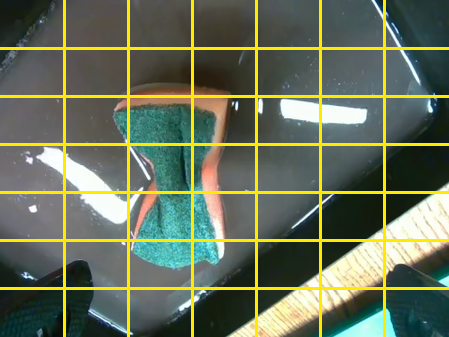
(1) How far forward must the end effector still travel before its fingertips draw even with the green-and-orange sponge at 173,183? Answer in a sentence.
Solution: For the fingertips to be even with the green-and-orange sponge at 173,183, the arm must advance 2.2 inches.
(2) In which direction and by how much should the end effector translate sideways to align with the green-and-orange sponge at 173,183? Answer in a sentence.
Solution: The left/right displacement of the green-and-orange sponge at 173,183 relative to the tool tip is 1.2 inches to the left.
